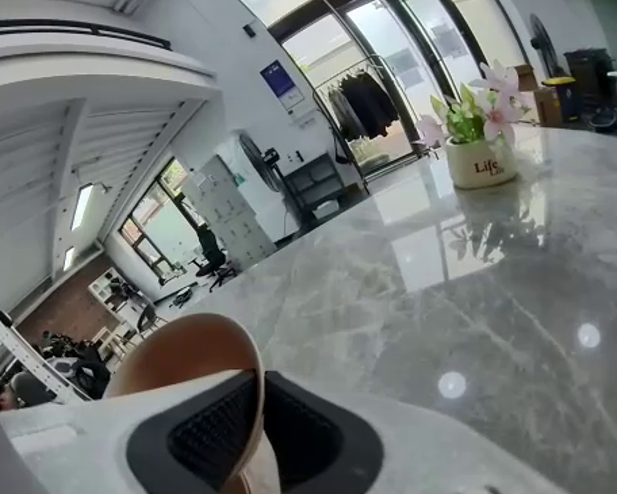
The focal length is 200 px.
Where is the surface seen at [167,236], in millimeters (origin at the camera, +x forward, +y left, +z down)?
(4128, 3311, -334)

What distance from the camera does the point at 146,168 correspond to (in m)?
3.073

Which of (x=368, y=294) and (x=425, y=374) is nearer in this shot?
(x=425, y=374)

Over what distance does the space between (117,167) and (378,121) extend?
13.264ft

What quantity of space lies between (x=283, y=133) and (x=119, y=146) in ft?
8.099

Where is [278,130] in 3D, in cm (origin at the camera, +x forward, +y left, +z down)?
(274.5, 37.4, -166.7)

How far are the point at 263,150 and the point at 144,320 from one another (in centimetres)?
361.1

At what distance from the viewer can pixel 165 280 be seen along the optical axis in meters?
4.445

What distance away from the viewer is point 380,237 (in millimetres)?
360

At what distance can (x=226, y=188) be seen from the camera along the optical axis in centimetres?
285.1

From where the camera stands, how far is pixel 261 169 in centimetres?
214.1

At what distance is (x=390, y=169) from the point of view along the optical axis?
310.1 centimetres

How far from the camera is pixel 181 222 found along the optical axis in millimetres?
3957

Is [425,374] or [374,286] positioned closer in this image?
[425,374]

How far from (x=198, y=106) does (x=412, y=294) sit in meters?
3.648

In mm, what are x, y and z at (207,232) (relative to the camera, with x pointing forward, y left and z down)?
(3570, 1888, -318)

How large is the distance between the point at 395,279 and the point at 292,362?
0.167m

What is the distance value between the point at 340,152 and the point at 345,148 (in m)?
0.106

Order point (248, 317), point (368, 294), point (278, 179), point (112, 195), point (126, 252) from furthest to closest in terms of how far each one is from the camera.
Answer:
point (126, 252) > point (112, 195) > point (278, 179) > point (248, 317) > point (368, 294)

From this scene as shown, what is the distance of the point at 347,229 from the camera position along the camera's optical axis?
44.9cm

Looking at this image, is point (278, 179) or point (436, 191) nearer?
point (436, 191)

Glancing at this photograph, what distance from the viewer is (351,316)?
248mm

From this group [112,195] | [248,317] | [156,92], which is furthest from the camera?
[112,195]
